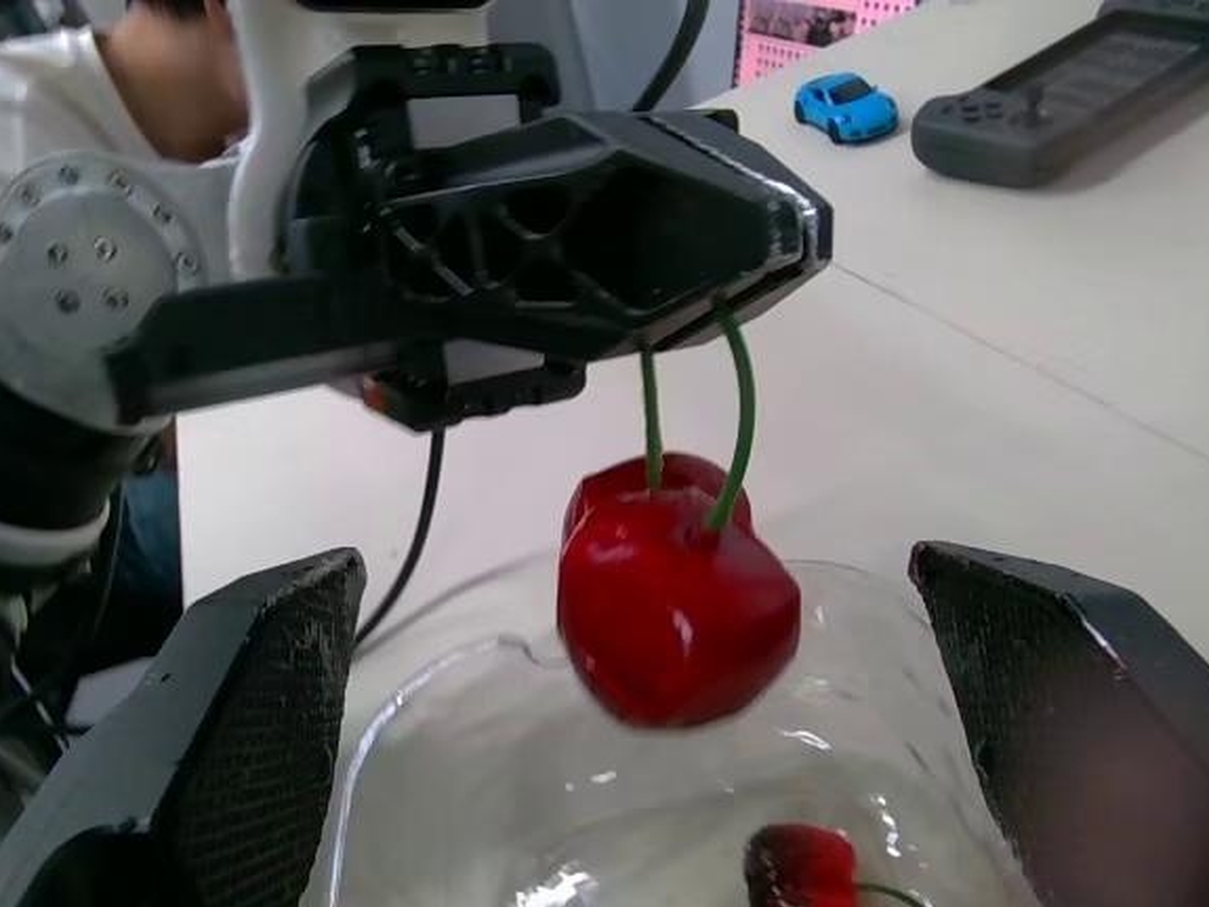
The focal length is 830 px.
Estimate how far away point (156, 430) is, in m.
0.238
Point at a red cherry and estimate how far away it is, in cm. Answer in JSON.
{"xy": [675, 611], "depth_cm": 9.0}
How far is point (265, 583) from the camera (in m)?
0.083
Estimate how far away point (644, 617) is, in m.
0.093
